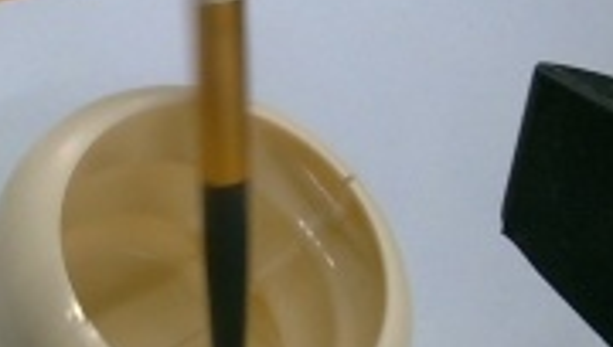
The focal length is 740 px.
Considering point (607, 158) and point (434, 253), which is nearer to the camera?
point (607, 158)

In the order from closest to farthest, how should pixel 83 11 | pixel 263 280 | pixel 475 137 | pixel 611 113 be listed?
pixel 611 113
pixel 263 280
pixel 83 11
pixel 475 137

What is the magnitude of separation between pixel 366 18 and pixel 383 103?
0.192ft

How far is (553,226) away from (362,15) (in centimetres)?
31.6

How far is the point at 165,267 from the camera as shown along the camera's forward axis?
9.94 inches

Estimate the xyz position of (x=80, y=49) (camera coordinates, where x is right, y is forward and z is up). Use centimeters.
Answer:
(-9.6, 30.3, 5.3)

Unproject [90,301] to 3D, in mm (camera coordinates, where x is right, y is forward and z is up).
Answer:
(-72, 238, -43)

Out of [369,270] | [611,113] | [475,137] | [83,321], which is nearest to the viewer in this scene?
[611,113]

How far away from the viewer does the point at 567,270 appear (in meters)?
0.10

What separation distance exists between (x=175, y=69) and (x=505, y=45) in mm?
209

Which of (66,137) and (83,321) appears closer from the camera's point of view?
(83,321)

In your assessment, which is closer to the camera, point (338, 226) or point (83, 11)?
point (338, 226)

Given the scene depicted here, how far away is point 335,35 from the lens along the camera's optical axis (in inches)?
15.09

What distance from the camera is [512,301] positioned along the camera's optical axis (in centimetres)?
33.6

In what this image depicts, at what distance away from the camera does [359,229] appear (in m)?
0.19

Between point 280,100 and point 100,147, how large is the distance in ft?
0.58

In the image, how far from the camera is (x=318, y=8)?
38.9 centimetres

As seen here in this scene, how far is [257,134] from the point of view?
19.4cm

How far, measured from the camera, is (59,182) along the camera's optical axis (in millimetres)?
154

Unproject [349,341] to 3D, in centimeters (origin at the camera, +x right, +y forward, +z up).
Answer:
(1.0, 19.1, -4.2)

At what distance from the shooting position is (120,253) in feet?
0.79

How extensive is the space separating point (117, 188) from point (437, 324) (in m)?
0.16

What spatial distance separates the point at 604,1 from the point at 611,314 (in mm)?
475
